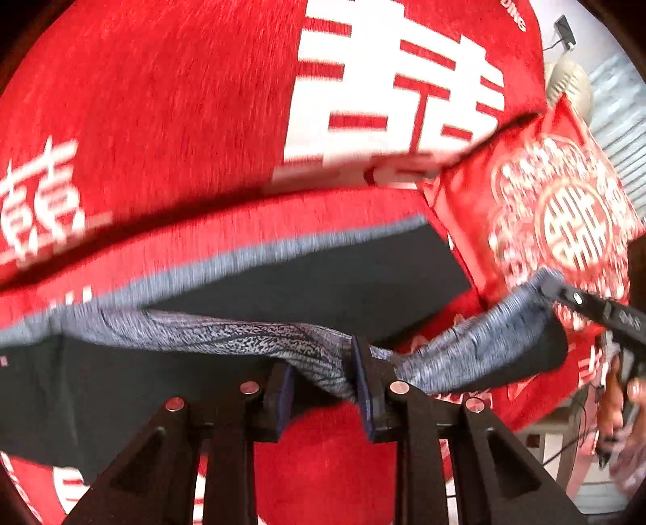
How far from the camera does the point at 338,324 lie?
24.6cm

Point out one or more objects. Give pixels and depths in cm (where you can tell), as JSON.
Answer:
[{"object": "mottled grey waistband", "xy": [226, 329]}, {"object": "red patterned pillow", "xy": [545, 214]}, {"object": "red blanket", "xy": [161, 120], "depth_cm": 16.7}, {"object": "pants", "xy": [323, 274], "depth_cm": 26.4}]

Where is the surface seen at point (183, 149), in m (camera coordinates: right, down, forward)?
(-0.143, -0.127, 0.200)

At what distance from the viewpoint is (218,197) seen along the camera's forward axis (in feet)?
0.858

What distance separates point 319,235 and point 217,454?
255 millimetres

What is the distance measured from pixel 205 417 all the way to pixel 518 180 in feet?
1.371

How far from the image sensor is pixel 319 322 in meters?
0.241

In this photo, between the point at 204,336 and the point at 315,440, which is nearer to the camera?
the point at 204,336

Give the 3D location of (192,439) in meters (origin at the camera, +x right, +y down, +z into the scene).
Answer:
(-0.043, 0.054, 0.059)

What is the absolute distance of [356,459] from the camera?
0.199 metres

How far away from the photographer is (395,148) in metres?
0.298

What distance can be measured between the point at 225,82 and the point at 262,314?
0.228 meters

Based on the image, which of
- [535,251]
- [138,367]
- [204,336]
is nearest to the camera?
[204,336]

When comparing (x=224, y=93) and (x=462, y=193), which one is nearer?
(x=224, y=93)

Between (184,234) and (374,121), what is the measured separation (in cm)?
25.6

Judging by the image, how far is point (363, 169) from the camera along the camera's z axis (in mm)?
318

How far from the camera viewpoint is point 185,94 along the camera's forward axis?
0.157 metres

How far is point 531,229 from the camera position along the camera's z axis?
0.251 meters
